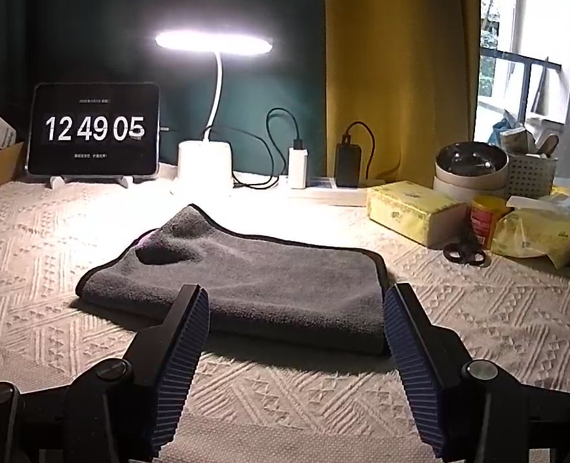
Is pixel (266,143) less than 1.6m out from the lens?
yes
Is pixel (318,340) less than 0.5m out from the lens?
yes
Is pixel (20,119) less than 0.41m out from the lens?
no
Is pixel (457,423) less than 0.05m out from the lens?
no
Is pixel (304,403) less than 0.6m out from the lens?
yes
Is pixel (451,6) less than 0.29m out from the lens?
no
